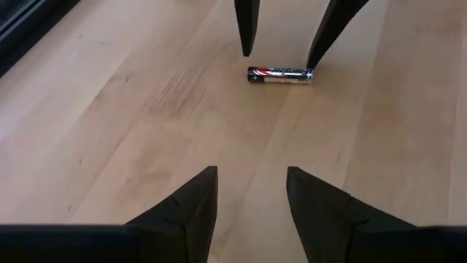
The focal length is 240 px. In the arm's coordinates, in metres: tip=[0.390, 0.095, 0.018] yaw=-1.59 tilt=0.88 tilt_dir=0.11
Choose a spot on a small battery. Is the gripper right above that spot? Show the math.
Small battery: pixel (261, 75)
Going straight down, the gripper lands at: (260, 190)
Error right in the picture ≈ 0.006 m
Error up in the picture ≈ 0.078 m
Picture right, in the arm's axes = (cos(yaw), sin(yaw)) = (cos(-1.59), sin(-1.59)) = (-0.019, -1.000)
Picture up, in the arm's axes = (-sin(yaw), cos(yaw)) = (1.000, -0.019)
Move = error right * picture right + error up * picture up = 0.006 * (-0.019, -1.000) + 0.078 * (1.000, -0.019) = (0.078, -0.007) m
Target = tip + move = (0.390, 0.095) + (0.078, -0.007) = (0.468, 0.088) m
Distance to move = sqrt(0.078^2 + (-0.007)^2) = 0.078 m
Lined up (within 0.02 m)? 0.078 >= 0.02, so no
